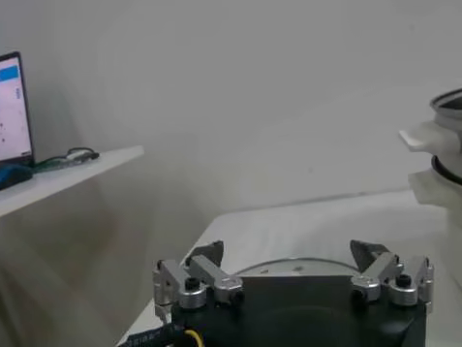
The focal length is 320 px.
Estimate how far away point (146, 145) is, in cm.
77.4
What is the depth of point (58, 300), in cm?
97.5
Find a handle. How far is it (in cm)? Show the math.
Pixel: (428, 138)
Edges: (401, 138), (458, 138)
Apparent size = 458 - 401 = 57 px
Actual size ~ 5.9 cm
Distance from the camera = focal length * actual size / apparent size = 320 * 5.9 / 57 = 33.1 cm
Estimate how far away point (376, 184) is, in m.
0.704
